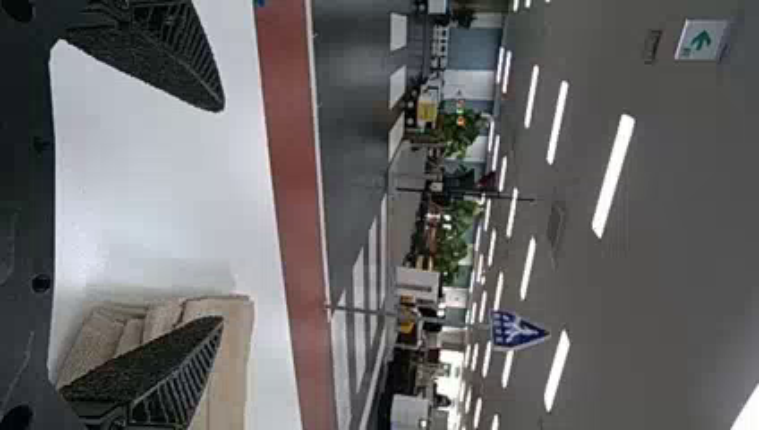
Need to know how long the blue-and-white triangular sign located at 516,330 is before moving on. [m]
0.44m

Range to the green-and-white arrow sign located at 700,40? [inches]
93in

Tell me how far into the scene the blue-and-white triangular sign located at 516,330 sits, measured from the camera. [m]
3.27m

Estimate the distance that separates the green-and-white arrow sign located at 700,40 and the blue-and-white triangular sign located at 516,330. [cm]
239cm

